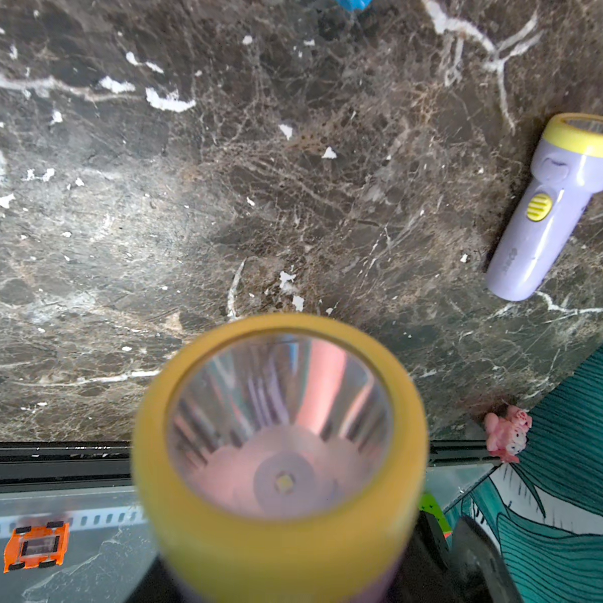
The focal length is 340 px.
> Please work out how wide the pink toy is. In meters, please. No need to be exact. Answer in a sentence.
It measures about 0.05 m.
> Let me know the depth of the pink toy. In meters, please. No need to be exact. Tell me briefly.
0.44 m, roughly.
